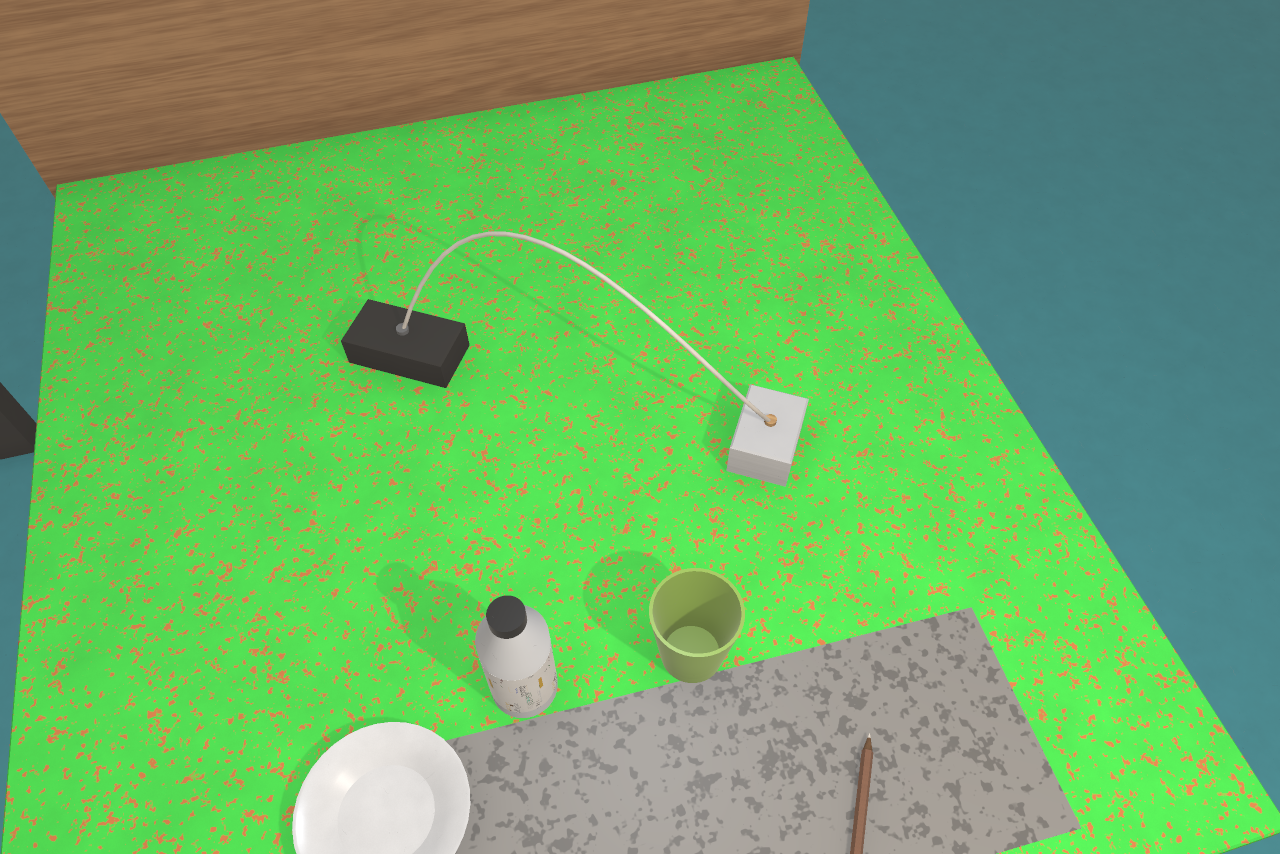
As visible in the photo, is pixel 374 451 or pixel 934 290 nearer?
pixel 374 451

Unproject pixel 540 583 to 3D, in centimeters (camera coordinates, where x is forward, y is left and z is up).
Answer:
(91.1, 9.4, -14.8)

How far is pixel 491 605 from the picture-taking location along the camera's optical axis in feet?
2.40

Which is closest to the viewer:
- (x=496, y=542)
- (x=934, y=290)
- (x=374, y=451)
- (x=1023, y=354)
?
(x=496, y=542)

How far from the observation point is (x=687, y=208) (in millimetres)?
1210

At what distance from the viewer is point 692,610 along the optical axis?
2.831 feet

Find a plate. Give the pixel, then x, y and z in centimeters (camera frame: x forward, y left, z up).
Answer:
[384,795], at (79.5, 21.1, -30.4)

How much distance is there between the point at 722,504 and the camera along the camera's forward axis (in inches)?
37.87

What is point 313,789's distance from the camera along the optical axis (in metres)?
0.79

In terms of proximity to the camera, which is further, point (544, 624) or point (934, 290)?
point (934, 290)

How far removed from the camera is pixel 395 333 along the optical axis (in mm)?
1035

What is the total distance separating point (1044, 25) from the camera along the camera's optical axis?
2691 millimetres

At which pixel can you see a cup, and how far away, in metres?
[695,622], 0.877 metres

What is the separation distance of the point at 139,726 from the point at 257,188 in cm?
69.0

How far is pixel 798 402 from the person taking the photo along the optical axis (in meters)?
0.98

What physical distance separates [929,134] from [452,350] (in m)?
1.79

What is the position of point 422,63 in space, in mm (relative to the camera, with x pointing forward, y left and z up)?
(1239, 280, 468)

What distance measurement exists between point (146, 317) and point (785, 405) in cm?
73.0

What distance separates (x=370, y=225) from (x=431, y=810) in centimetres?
71.0
